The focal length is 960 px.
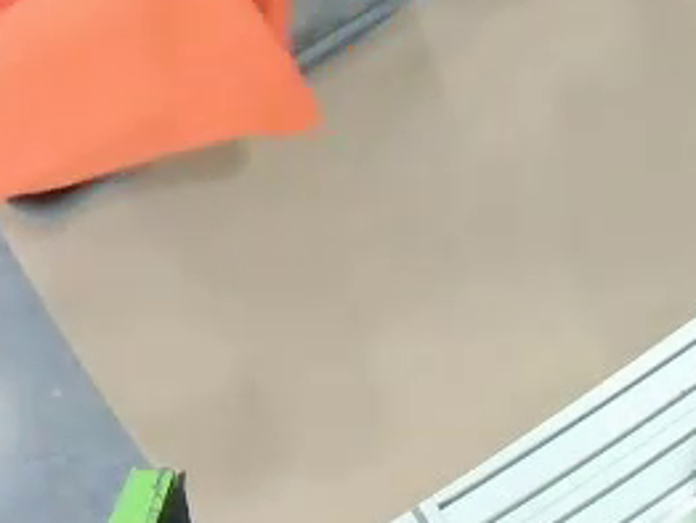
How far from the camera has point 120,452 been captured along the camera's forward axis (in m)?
1.40

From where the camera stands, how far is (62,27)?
30.9cm

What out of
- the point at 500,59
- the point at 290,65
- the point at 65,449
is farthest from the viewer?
the point at 65,449

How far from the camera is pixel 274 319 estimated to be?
0.51 meters

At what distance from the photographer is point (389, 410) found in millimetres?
519

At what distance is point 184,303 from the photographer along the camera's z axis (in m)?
0.51

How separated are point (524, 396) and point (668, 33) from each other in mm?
219

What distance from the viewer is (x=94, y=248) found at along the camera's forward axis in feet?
1.65

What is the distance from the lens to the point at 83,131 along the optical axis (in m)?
0.33

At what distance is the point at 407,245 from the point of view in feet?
1.68

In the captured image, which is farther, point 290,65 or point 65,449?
point 65,449

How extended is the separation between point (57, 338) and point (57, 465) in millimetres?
196

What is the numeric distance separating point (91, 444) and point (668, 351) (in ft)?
3.18

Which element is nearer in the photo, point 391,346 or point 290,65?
point 290,65

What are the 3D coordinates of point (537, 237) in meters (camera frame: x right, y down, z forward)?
(0.102, -0.012, 0.514)

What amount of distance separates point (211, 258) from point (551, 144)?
0.19 meters

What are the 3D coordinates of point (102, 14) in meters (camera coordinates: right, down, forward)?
(-0.084, -0.082, 0.310)

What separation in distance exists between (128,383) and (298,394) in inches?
3.63

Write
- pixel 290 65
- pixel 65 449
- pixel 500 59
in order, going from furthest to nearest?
pixel 65 449
pixel 500 59
pixel 290 65

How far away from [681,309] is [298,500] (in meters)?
0.24

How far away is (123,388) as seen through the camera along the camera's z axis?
0.51 m

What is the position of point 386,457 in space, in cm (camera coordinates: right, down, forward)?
(2.0, 10.8, 52.1)
